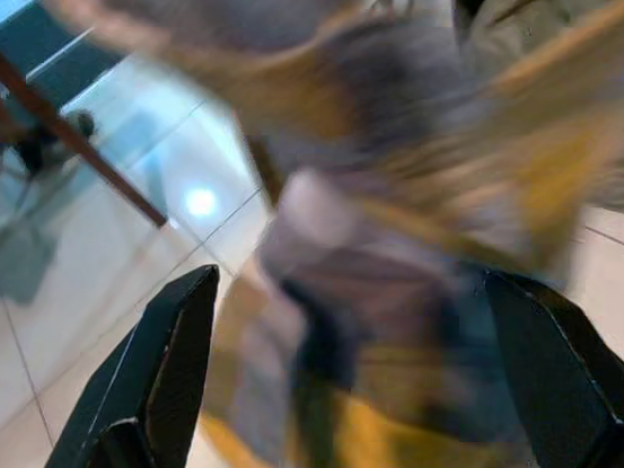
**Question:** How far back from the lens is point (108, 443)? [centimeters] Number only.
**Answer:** 6.7

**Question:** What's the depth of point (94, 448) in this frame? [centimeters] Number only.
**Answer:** 6.5

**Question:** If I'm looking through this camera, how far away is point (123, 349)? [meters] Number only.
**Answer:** 0.084

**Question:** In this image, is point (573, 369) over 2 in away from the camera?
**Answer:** Yes

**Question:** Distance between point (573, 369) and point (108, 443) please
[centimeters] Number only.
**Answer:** 7.6

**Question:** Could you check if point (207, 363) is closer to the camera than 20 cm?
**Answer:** Yes

